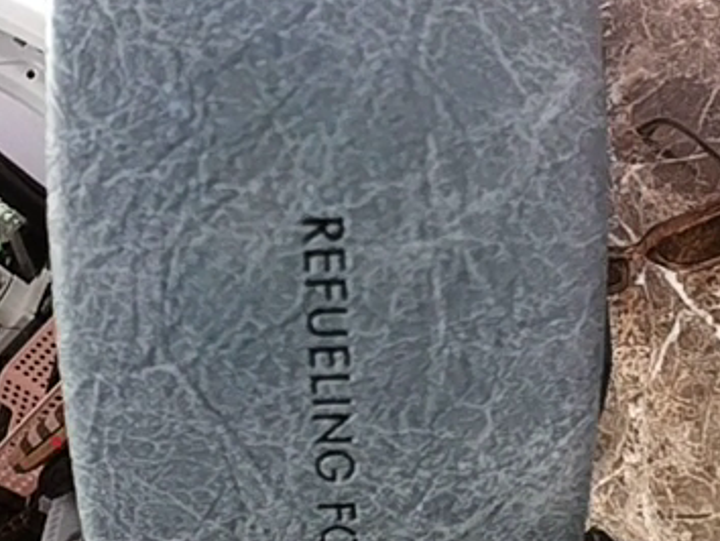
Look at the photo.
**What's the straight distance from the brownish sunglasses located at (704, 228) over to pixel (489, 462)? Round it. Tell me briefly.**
Just about 29 cm.

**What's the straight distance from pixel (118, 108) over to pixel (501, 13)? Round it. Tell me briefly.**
Just about 5 cm.

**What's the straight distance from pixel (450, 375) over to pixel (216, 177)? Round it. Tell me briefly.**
Just about 4 cm.

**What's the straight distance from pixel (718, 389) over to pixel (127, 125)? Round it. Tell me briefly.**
Just about 30 cm.

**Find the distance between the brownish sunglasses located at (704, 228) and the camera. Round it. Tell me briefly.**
Somewhere near 32 cm.

